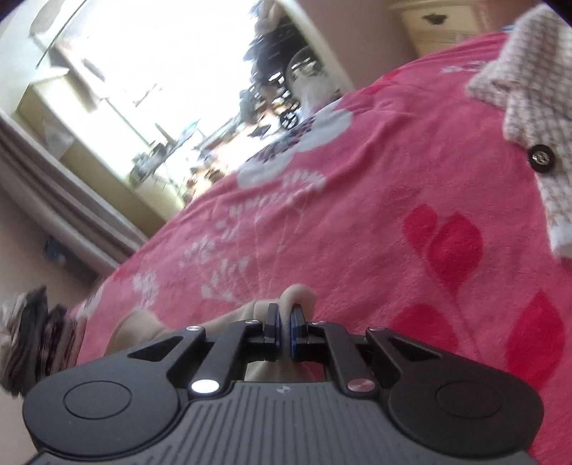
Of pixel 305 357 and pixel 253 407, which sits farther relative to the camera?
pixel 305 357

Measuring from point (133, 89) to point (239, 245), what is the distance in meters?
2.777

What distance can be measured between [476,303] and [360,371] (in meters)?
0.105

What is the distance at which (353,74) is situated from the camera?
1.059m

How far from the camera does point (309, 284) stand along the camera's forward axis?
7.92 inches

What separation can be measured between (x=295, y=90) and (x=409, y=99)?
138.2cm

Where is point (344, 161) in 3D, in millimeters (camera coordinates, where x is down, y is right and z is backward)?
(-84, 64, -265)

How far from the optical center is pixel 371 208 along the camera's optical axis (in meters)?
0.210

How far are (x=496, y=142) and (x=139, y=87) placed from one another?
9.590 feet

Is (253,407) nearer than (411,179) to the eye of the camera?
Yes

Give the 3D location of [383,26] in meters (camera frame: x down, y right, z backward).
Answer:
(-0.960, 0.441, -0.832)

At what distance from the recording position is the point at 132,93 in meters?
2.048

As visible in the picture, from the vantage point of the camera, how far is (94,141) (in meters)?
1.433

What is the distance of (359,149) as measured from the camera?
0.260 m

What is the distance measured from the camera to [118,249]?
135.1cm

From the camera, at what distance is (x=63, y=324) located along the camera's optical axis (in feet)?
1.328

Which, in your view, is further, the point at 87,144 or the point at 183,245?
the point at 87,144

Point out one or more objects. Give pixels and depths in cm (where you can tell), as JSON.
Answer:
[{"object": "pink floral blanket", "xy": [358, 222], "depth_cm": 21.0}, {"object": "black button", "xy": [541, 158]}]
